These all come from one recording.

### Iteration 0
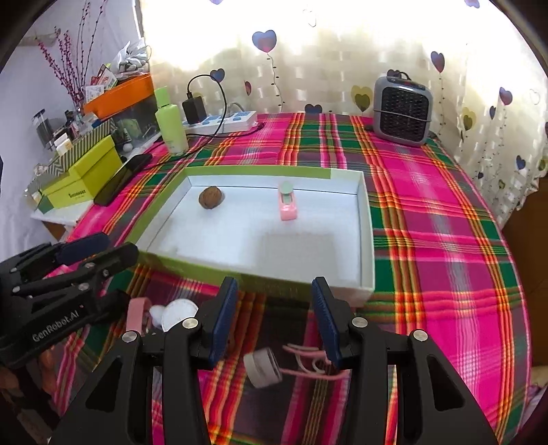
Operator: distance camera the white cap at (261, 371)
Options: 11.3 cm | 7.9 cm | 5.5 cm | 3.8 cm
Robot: 11.3 cm
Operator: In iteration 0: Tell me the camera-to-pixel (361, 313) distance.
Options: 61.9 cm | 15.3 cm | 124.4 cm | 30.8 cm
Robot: 15.3 cm

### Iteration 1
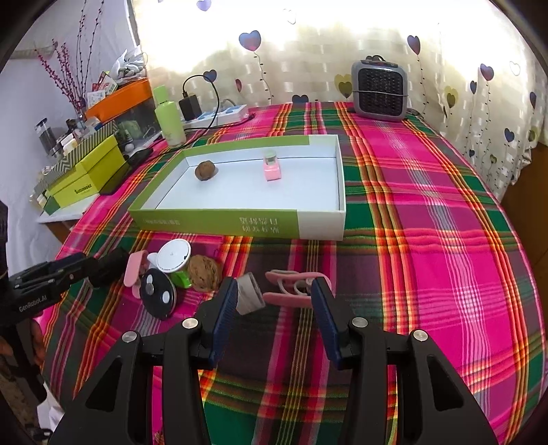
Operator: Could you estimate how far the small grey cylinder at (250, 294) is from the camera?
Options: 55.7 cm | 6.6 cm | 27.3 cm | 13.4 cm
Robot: 13.4 cm
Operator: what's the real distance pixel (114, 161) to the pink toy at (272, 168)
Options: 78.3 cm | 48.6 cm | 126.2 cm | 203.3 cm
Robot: 48.6 cm
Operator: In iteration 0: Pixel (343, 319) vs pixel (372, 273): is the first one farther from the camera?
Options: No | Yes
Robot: No
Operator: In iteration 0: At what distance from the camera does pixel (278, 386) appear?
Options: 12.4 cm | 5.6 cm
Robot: 12.4 cm

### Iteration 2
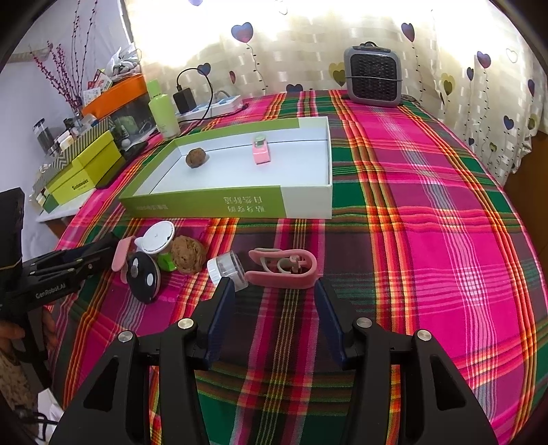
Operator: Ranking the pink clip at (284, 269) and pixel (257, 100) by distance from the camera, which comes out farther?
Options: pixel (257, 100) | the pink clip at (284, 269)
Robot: pixel (257, 100)
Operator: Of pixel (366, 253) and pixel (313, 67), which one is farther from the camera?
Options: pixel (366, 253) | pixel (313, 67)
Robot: pixel (313, 67)

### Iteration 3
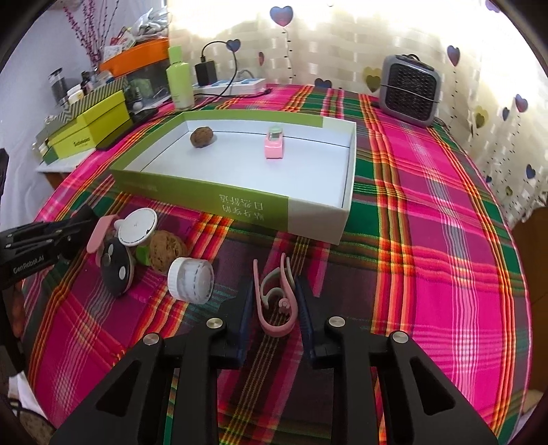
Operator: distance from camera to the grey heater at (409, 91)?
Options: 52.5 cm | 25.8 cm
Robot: 25.8 cm
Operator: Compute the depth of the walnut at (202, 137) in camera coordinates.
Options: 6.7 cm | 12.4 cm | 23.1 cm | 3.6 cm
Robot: 23.1 cm
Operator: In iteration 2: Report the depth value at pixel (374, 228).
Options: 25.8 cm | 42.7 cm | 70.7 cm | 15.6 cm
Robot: 15.6 cm
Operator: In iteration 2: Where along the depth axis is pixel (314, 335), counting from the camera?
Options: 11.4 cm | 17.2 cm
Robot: 11.4 cm
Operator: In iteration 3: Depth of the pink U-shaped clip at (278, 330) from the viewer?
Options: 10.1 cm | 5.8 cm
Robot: 10.1 cm
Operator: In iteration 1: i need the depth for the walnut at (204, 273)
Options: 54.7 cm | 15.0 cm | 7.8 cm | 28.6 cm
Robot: 15.0 cm
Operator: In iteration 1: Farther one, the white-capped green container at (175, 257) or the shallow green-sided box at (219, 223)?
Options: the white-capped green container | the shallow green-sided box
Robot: the shallow green-sided box
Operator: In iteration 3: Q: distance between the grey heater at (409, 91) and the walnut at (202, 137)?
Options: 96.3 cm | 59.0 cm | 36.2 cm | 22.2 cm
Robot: 36.2 cm
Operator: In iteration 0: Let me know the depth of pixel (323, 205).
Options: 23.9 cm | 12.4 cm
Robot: 23.9 cm
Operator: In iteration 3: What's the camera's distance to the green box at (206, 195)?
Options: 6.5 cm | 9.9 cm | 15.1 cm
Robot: 15.1 cm
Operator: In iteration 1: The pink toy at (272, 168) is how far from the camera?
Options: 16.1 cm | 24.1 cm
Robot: 24.1 cm
